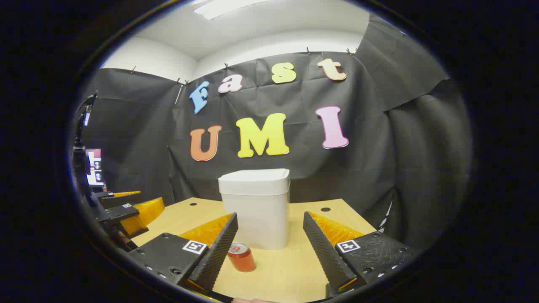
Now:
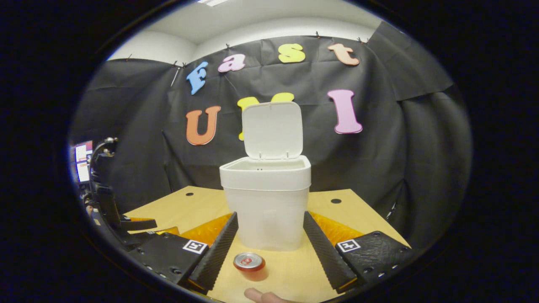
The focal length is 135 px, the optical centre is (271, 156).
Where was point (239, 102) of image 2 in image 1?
[237, 123]
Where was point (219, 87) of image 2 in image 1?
[219, 108]
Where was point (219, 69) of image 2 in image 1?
[219, 89]
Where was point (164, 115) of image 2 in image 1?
[169, 132]
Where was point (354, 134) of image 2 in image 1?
[341, 148]
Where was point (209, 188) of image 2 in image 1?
[211, 200]
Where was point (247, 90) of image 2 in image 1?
[245, 111]
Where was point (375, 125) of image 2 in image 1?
[362, 137]
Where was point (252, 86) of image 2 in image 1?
[249, 107]
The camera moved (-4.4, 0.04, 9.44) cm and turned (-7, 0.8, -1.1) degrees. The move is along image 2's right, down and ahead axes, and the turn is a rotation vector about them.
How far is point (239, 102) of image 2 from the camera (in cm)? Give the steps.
In image 1: (237, 123)
Lens distortion: too large to triangulate
Estimated depth ≈ 78.3 cm
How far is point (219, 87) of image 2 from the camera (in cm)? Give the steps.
In image 1: (219, 108)
Lens distortion: too large to triangulate
Estimated depth ≈ 80.7 cm
